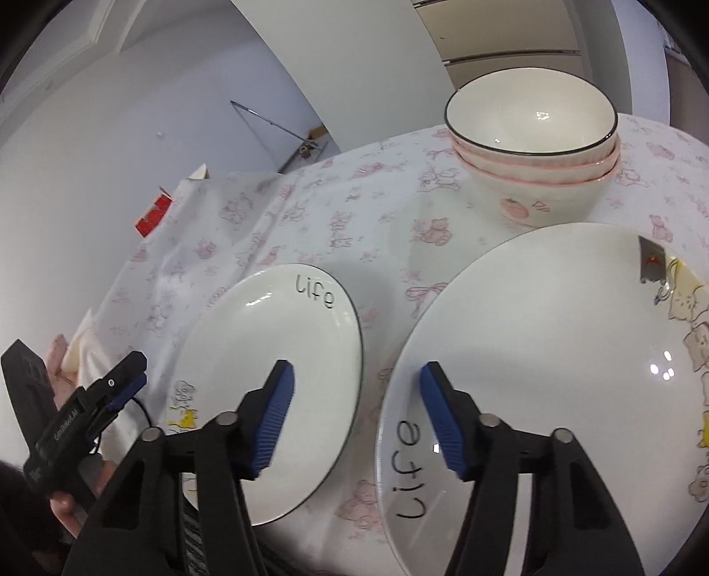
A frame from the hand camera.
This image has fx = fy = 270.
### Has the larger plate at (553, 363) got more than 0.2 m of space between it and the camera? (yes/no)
No.

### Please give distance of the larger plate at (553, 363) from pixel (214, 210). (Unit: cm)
~42.7 cm.

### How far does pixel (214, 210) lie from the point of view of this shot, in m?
~0.354 m.

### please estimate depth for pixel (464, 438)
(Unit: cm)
~6.7 cm.

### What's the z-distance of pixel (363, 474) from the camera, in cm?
~13.0 cm.

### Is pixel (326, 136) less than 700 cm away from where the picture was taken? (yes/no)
Yes.

